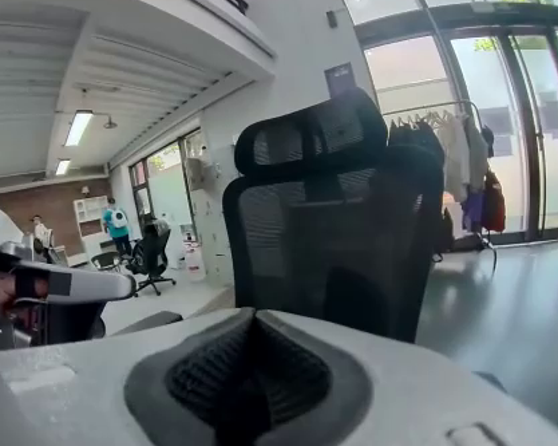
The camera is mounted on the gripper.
1. I'm checking: the backrest at pixel (333, 233) further than 0.2 meters from the camera?
yes
2. Find the depth of the surface at (158, 39). Give it in meters. Answer in a sentence.
From the lens, the surface at (158, 39) is about 1.28 meters away.
3. Estimate how far from the lens the surface at (146, 323) is. Give it in meters. Answer in a sentence.
In camera coordinates, the surface at (146, 323) has a depth of 0.37 meters.
4. From the camera, how far is the surface at (91, 98) in meters? Answer in a sentence.
The depth of the surface at (91, 98) is 1.69 meters.
